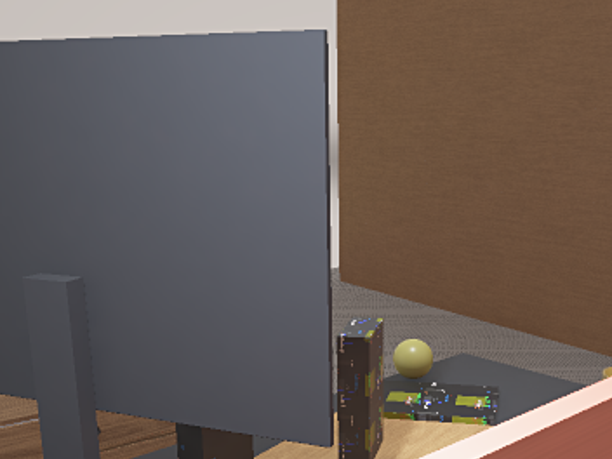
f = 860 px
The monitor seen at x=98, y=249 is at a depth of 87.0 centimeters.
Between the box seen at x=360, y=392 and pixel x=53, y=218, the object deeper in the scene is the box seen at x=360, y=392.
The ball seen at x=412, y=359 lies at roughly 137.6 centimeters from the camera.
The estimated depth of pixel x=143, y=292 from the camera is 85.3 centimeters.
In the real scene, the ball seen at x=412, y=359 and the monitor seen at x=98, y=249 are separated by 66.0 centimeters, point to point.
